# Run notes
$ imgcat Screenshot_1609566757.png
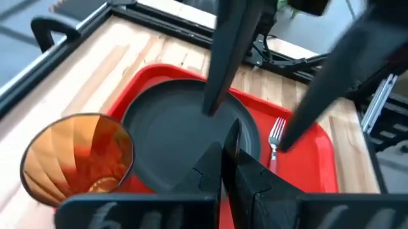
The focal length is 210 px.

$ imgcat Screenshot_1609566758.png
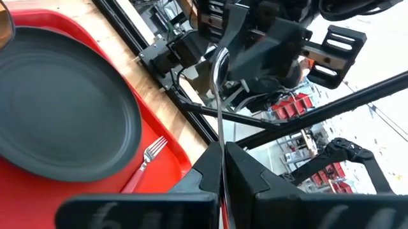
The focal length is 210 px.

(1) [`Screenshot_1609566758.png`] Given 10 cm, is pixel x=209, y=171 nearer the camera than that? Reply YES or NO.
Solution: YES
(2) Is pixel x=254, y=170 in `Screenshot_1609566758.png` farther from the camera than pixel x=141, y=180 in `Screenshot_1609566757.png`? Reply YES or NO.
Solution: NO
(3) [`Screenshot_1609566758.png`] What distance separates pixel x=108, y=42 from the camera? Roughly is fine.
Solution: About 50 cm
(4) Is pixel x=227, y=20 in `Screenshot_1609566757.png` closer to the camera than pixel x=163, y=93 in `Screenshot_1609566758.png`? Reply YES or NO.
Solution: YES
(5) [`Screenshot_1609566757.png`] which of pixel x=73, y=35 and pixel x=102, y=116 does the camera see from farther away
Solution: Pixel x=73, y=35
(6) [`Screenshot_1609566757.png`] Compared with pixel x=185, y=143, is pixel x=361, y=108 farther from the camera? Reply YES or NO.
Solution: YES
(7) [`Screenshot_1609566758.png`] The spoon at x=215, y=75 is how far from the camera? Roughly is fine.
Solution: About 16 cm
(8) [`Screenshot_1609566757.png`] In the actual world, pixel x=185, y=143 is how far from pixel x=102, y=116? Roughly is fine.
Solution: About 20 cm
